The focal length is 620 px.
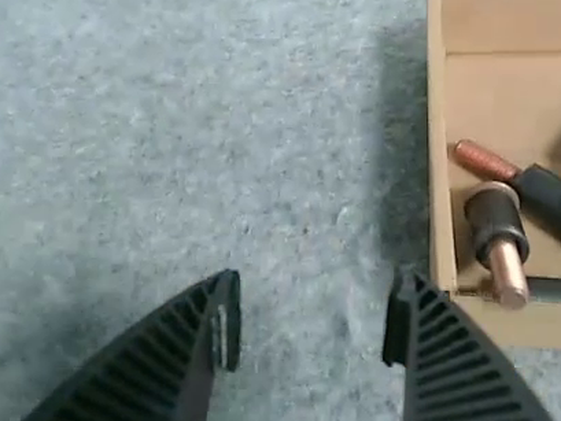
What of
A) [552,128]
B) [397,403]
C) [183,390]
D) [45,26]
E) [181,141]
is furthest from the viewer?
[45,26]

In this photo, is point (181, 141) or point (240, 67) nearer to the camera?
point (181, 141)

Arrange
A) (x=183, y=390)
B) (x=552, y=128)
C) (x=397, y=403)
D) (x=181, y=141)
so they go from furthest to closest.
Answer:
(x=181, y=141)
(x=552, y=128)
(x=397, y=403)
(x=183, y=390)

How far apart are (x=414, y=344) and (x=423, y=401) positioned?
0.013 metres

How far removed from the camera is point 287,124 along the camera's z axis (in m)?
0.287

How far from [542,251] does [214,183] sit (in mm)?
136

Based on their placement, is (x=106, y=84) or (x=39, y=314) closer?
(x=39, y=314)

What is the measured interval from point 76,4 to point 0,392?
228 mm

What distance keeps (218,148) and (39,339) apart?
0.108m

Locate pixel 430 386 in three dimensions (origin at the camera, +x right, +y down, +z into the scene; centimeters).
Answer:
(2.3, 2.6, 9.5)

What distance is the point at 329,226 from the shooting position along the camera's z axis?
25.3 cm

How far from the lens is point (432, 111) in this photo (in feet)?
0.750

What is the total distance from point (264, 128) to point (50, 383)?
0.454ft

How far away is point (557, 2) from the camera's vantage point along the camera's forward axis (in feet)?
0.877

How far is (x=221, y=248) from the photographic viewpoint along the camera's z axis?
0.829 ft

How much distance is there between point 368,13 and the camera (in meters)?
0.326

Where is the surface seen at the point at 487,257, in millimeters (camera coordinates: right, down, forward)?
(69, 16, 208)

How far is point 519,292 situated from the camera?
179mm

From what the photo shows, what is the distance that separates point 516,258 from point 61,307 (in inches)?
6.66

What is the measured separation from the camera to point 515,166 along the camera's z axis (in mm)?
251

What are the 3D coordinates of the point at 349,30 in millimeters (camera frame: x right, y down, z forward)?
(36, -94, 319)

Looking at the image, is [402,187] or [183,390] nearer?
[183,390]

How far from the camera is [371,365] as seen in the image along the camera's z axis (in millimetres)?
219
